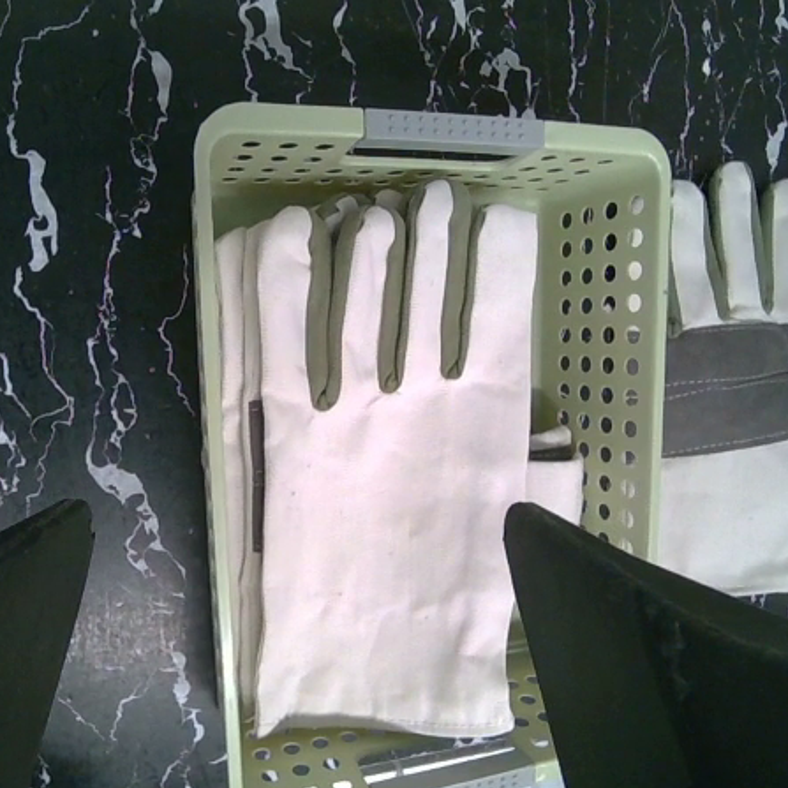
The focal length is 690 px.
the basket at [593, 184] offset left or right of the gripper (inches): right by 5.5
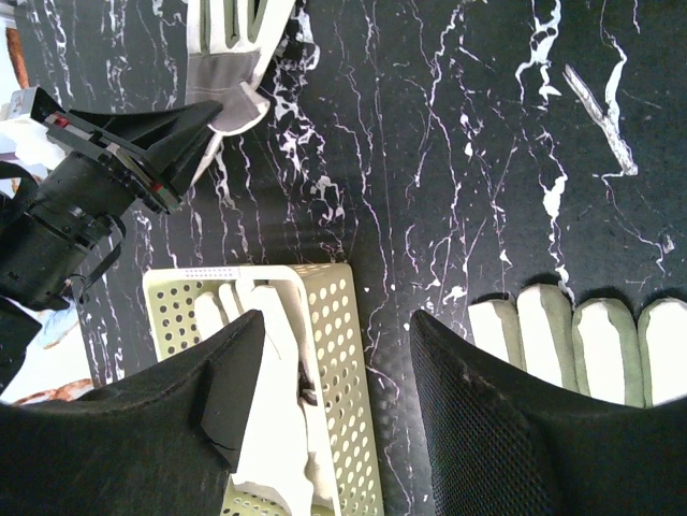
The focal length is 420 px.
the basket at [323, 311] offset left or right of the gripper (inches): left by 0.6
